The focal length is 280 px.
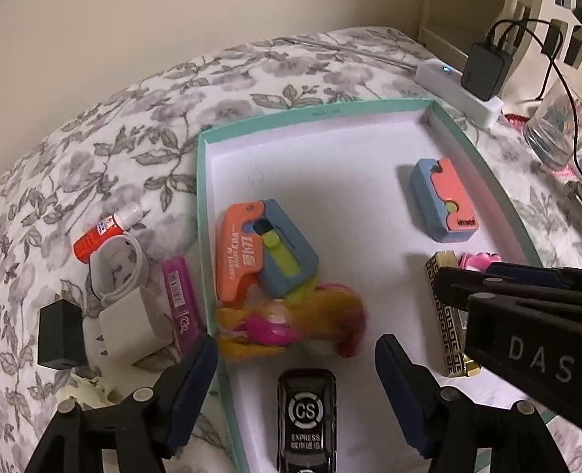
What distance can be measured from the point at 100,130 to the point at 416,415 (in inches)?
17.50

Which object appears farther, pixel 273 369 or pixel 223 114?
pixel 223 114

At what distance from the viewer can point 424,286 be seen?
17.4 centimetres

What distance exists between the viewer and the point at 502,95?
10.71 inches

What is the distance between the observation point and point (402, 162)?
22.8 cm

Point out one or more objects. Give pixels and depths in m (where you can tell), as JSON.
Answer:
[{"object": "power strip", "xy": [456, 89], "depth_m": 0.260}, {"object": "teal-rimmed tray", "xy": [204, 208], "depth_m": 0.193}, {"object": "black adapter", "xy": [60, 341], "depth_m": 0.149}, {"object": "glass", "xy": [557, 135]}, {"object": "black toy car", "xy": [307, 428], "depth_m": 0.115}, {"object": "red tube", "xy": [106, 231], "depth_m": 0.204}]

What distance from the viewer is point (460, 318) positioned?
0.140 m

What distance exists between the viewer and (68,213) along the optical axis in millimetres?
246

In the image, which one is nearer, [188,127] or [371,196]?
[371,196]

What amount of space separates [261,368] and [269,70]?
345 millimetres

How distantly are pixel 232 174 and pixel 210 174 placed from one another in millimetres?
19

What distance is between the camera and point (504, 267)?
0.122 metres

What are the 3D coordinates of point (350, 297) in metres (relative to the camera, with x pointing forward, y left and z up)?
(0.140, -0.030, -0.031)

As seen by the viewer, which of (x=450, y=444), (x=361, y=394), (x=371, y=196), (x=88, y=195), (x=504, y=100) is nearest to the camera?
(x=450, y=444)

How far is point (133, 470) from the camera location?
4.0 cm

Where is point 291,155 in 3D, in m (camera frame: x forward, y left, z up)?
(0.240, -0.001, 0.071)

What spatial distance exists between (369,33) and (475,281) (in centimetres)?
48.5

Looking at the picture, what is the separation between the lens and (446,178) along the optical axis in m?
0.192
